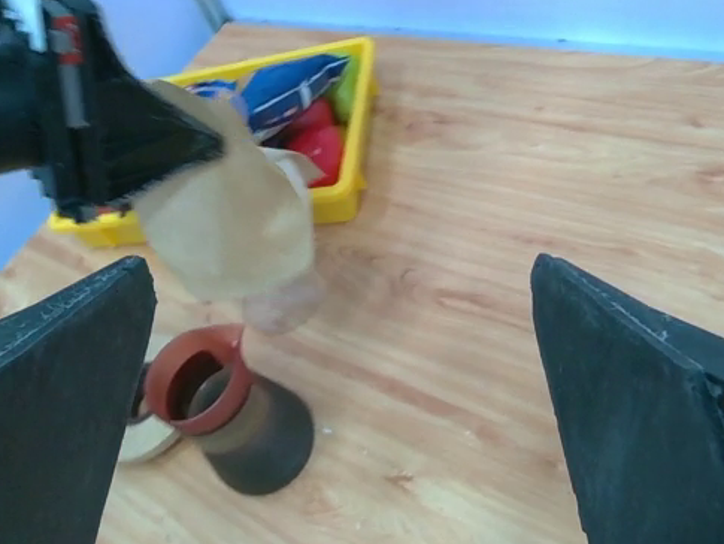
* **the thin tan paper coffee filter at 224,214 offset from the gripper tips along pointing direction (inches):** 5
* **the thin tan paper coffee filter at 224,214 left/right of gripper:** left
